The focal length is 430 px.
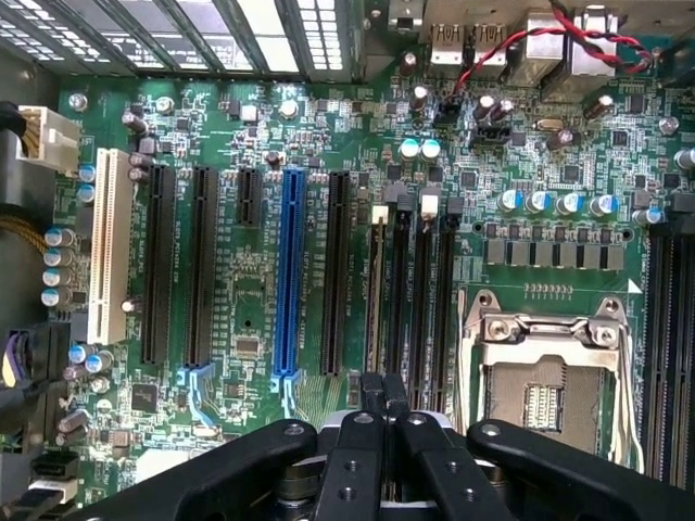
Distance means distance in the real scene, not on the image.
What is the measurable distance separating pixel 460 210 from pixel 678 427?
0.137m

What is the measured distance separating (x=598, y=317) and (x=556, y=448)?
0.115 meters

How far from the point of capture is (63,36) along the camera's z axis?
0.543 ft

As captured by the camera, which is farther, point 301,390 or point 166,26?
point 301,390

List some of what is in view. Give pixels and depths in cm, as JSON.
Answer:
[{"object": "CPU socket", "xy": [543, 381], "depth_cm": 18.8}]

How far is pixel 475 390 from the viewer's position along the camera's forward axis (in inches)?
7.45

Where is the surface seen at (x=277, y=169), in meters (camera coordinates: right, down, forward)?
(-0.032, -0.044, 0.197)

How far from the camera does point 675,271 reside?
0.187 meters

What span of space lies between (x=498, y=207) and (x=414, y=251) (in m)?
0.043

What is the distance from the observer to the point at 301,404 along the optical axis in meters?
0.195

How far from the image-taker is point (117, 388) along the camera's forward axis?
0.199 m

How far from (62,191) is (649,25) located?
265mm

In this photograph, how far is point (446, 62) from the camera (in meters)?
0.177

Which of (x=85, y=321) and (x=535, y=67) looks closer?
(x=535, y=67)

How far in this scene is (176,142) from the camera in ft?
0.649

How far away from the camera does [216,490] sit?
0.271 feet

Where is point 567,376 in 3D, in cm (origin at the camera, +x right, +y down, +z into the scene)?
(9.8, 4.9, 18.8)
